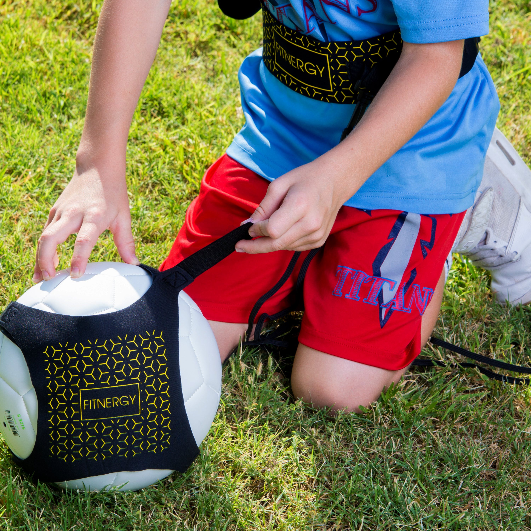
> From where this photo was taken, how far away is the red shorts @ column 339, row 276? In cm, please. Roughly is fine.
Roughly 91 cm.
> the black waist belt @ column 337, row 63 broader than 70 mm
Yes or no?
Yes.
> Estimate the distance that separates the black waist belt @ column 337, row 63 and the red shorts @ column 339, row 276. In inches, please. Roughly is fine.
Roughly 9 in.
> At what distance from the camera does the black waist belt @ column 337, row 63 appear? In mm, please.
Roughly 868 mm.
